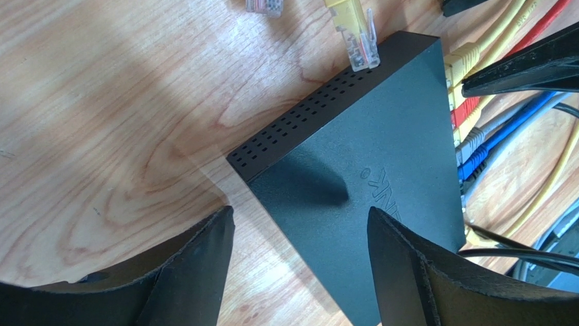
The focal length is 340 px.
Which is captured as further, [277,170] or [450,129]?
[450,129]

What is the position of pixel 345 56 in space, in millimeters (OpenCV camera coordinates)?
(25, -47, 148)

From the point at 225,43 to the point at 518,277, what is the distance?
1.446ft

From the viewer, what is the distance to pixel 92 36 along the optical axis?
0.337 ft

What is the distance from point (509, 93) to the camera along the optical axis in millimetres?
223

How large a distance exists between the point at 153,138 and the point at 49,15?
4.6 centimetres

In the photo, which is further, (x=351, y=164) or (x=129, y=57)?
(x=351, y=164)

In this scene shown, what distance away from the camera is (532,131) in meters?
0.263

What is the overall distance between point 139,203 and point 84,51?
0.057 m

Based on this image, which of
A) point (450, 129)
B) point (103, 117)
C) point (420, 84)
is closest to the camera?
point (103, 117)

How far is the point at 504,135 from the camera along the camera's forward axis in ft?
0.776

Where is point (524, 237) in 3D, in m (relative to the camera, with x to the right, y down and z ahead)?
(0.263, 0.083, 0.359)

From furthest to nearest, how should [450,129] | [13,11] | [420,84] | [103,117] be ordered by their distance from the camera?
[450,129]
[420,84]
[103,117]
[13,11]

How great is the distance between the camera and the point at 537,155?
0.286 metres

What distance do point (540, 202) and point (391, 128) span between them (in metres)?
0.283

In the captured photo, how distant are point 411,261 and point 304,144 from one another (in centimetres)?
6.0

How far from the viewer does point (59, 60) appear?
0.101 m

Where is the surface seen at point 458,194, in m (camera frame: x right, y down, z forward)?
(0.102, 0.019, 0.196)

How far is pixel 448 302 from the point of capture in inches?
2.57

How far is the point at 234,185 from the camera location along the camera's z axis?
14.9 cm

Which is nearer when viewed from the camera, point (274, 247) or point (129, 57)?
point (129, 57)

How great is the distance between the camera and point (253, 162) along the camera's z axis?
131 mm

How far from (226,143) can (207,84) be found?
0.025m
